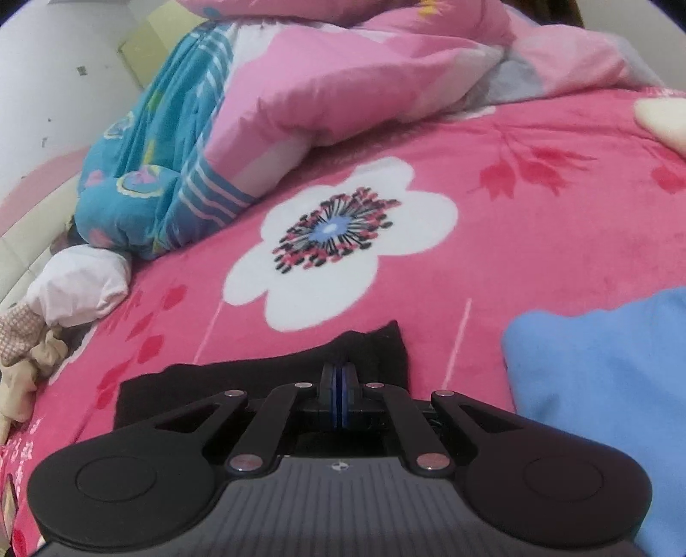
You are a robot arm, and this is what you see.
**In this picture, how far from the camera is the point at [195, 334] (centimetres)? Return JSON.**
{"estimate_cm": 28.7}

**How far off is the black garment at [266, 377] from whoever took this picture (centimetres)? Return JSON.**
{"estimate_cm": 16.3}

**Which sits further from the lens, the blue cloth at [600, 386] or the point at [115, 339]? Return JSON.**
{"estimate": "point at [115, 339]"}

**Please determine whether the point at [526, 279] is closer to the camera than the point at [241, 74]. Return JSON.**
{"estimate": true}

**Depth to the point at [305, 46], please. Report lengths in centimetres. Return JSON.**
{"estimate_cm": 39.9}

